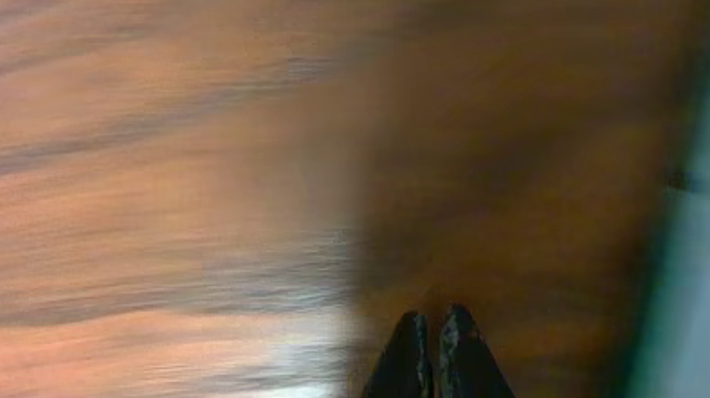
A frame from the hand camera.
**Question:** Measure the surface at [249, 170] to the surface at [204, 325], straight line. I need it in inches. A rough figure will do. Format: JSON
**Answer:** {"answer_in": 1}

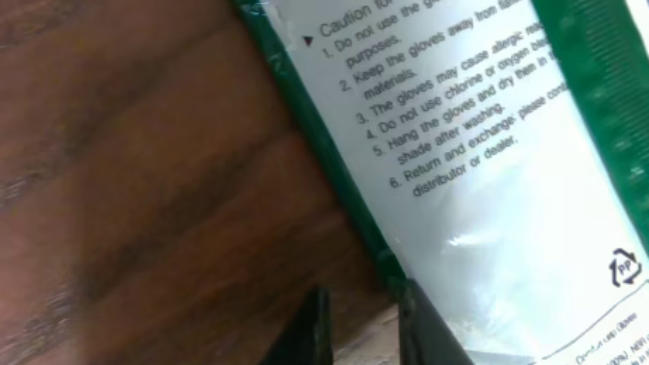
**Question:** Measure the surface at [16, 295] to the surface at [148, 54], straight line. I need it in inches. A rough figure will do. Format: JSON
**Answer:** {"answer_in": 2}

